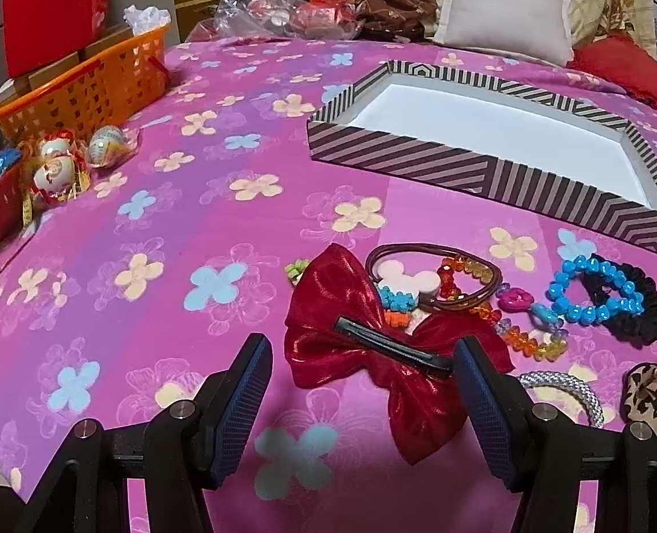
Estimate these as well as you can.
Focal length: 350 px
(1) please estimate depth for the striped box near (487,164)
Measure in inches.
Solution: 8.8 in
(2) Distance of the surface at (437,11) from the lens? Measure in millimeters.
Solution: 764 mm
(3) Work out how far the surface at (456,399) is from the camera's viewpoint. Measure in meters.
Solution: 0.138 m
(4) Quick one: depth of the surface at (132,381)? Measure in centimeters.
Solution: 16.2 cm
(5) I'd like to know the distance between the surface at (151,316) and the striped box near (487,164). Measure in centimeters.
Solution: 24.1 cm
